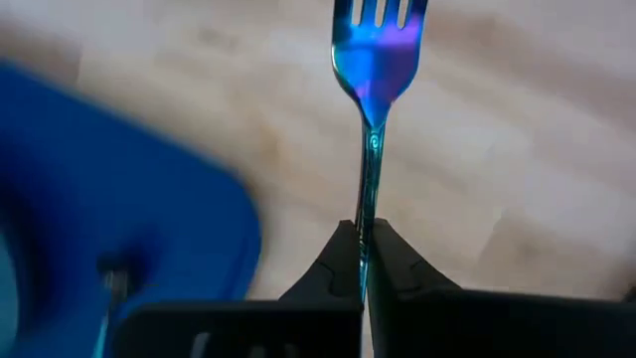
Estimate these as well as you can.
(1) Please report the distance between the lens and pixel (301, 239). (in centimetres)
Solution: It's 27.2 centimetres away.
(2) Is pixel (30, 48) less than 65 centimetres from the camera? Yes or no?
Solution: Yes.
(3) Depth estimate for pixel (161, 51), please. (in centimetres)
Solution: The depth is 26.1 centimetres.
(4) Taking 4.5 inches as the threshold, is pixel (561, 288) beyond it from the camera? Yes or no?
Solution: Yes.
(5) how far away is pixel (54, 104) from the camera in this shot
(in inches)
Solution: Somewhere near 11.2 inches.
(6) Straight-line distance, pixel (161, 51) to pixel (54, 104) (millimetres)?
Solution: Best guess: 117 millimetres.
